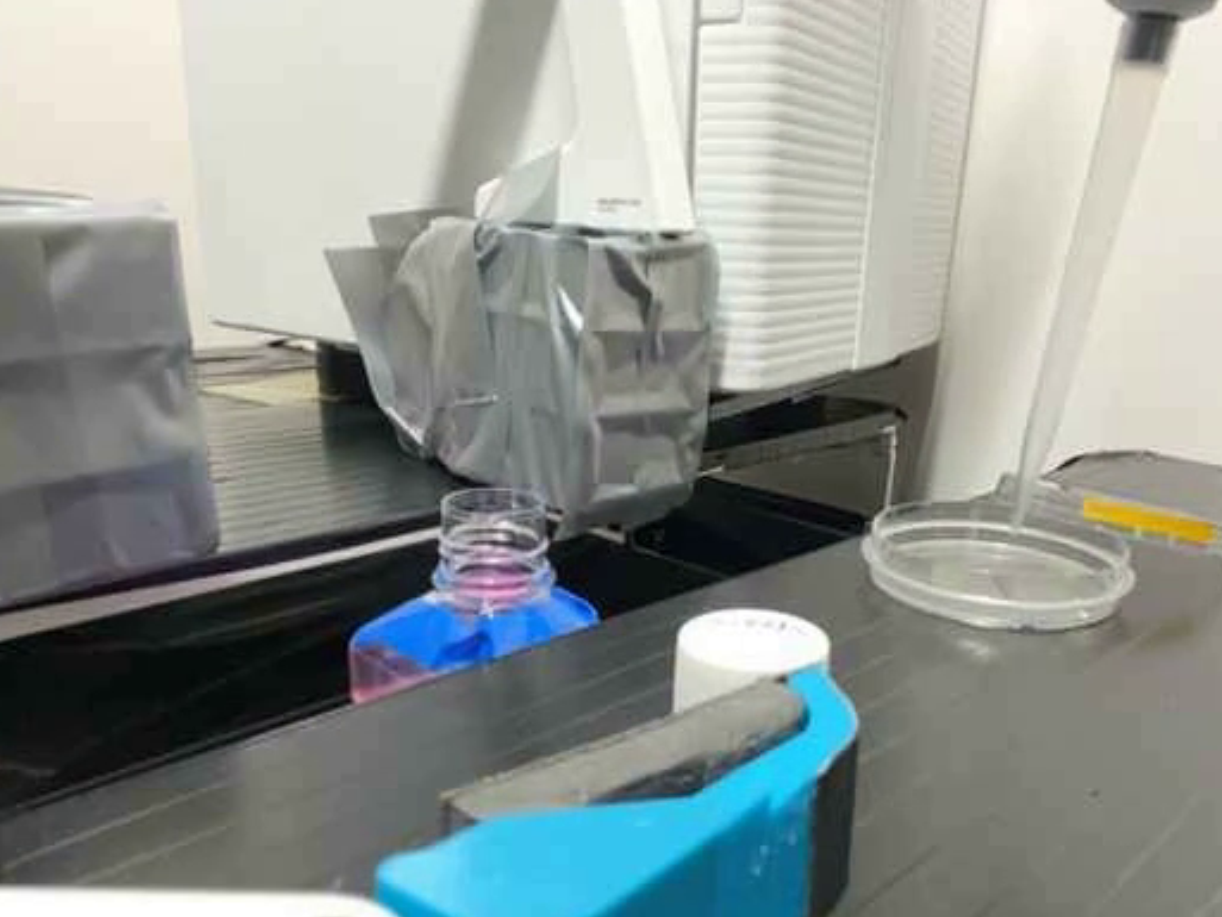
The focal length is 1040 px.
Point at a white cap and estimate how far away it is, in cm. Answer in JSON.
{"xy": [753, 656], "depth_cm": 25.3}
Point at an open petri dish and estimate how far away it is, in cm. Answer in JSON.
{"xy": [999, 568], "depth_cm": 40.1}
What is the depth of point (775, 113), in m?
0.468
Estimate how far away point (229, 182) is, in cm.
62.9
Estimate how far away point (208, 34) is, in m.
0.605
